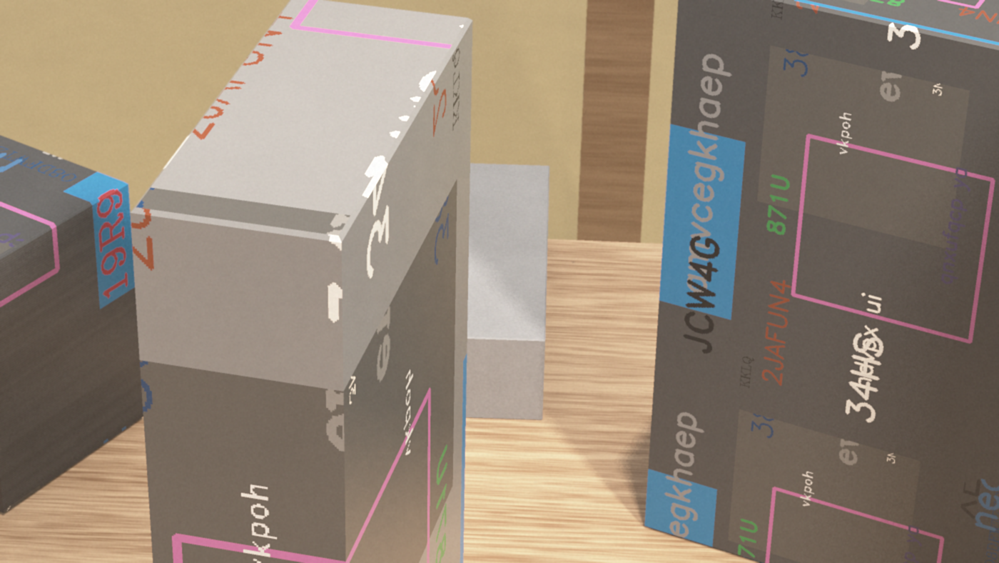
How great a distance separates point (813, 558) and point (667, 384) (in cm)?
6.0

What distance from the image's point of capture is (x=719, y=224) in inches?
24.19

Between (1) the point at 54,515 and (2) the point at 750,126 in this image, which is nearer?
(2) the point at 750,126

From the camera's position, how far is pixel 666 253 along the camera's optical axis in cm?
62.6

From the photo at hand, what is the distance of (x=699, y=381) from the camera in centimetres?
64.0

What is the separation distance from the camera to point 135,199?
8.218ft

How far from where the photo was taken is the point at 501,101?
106.61 inches

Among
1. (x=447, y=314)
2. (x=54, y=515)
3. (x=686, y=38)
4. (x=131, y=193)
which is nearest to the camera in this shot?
(x=447, y=314)

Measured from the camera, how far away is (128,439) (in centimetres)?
70.2

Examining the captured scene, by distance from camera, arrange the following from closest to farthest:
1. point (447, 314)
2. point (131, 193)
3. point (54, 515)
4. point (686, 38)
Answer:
1. point (447, 314)
2. point (686, 38)
3. point (54, 515)
4. point (131, 193)

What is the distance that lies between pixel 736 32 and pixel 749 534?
144 mm

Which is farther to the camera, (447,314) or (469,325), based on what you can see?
(469,325)

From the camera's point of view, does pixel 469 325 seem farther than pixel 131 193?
No

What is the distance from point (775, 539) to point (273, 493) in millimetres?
224

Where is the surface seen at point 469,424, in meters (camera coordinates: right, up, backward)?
(-0.009, -0.041, -0.712)

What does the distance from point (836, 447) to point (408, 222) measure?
191 millimetres

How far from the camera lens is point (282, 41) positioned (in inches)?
19.57

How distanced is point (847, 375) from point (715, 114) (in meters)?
0.07

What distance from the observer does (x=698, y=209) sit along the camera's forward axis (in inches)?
24.21

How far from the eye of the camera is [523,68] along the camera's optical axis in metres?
2.78

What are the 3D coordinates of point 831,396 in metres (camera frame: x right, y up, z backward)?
(0.084, -0.029, -0.623)

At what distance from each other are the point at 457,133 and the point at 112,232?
18.9 centimetres

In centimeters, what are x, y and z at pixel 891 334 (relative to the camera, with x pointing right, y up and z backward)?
(9.6, -1.3, -60.6)
